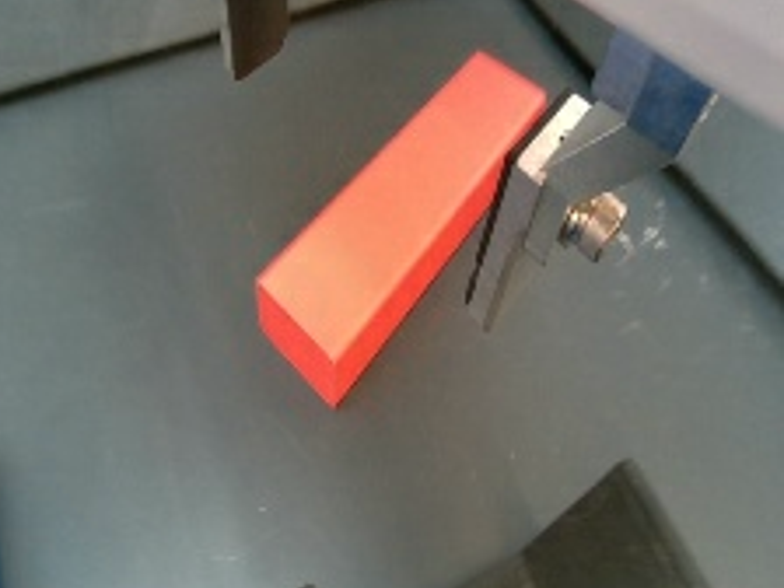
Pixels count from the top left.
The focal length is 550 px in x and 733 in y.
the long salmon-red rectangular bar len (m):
0.152
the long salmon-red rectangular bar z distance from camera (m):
0.202
